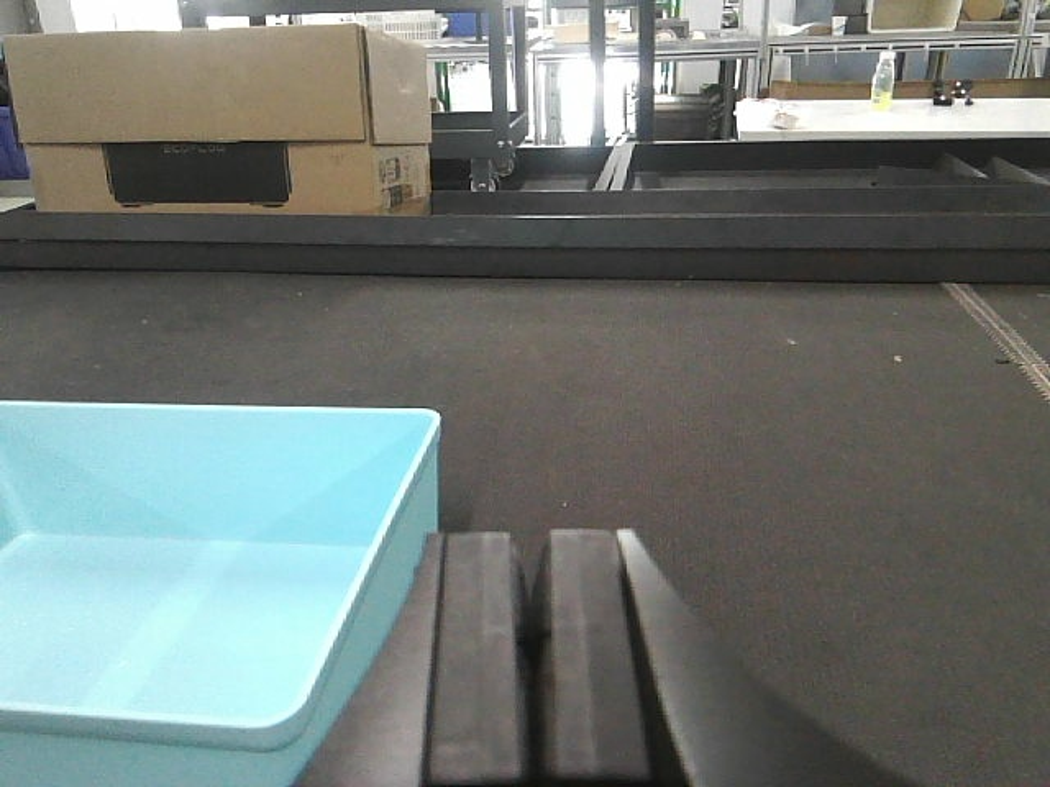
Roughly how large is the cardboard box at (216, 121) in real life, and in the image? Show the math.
Real size: about 52.3 cm
Endpoints: (20, 126), (428, 117)
Size in the image = sqrt((428 - 20)^2 + (126 - 117)^2) = 408 px
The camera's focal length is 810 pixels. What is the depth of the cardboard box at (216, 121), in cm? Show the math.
Depth = focal length * real size / size in the image = 810 * 52.3 / 408 = 103.8 cm
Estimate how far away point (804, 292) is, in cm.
90.1
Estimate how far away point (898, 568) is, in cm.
49.3
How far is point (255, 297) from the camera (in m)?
0.973
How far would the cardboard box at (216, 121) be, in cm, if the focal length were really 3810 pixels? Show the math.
Depth = focal length * real size / size in the image = 3810 * 52.3 / 408 = 488.4 cm
